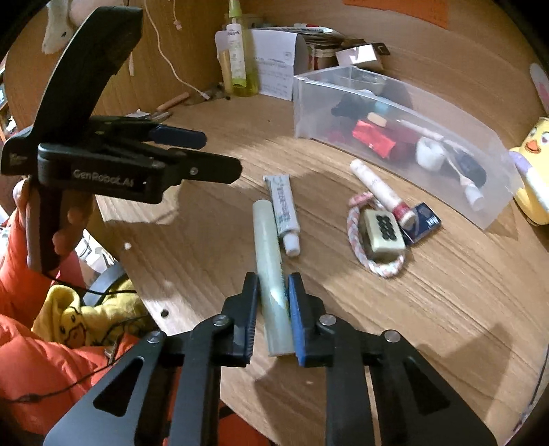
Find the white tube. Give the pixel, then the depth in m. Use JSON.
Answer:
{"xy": [284, 209], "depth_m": 0.149}

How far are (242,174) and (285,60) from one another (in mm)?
244

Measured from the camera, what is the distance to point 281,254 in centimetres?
14.5

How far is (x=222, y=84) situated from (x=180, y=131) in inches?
14.02

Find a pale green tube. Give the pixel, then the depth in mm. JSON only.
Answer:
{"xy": [270, 260], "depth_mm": 124}

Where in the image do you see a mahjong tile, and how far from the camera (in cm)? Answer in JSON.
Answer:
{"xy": [381, 230], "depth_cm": 12.9}

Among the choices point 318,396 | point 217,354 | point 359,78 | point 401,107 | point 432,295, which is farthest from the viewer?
point 359,78

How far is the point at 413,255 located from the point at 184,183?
8.62 inches

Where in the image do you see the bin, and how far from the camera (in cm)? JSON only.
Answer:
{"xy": [405, 137], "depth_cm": 15.3}

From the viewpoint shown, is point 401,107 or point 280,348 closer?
point 280,348

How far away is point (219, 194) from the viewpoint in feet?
0.615

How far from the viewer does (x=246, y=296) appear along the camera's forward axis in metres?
0.096

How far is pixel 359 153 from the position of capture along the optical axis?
8.07 inches

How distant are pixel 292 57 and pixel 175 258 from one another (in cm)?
33.5

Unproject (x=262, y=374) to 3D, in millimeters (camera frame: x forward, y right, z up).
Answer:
(97, -4, -81)

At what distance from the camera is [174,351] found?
0.063 metres

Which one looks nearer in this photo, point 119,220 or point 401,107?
point 401,107

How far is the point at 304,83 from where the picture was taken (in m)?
0.178

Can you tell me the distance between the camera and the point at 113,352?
0.778 feet

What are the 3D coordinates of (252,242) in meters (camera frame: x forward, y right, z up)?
(0.153, -0.013, -0.010)

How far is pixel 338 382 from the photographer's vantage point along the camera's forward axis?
0.153ft
